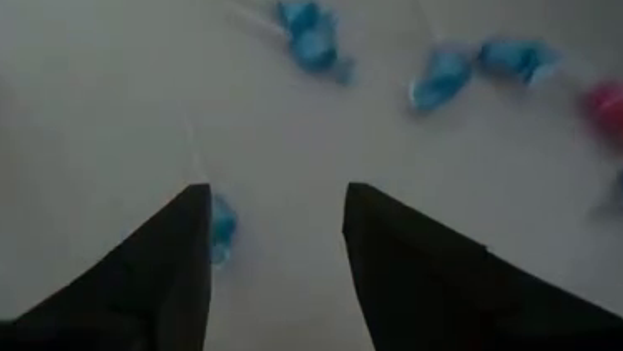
[request] Does the candies at (316,40) lie left or right of the jaws?
[reply] right
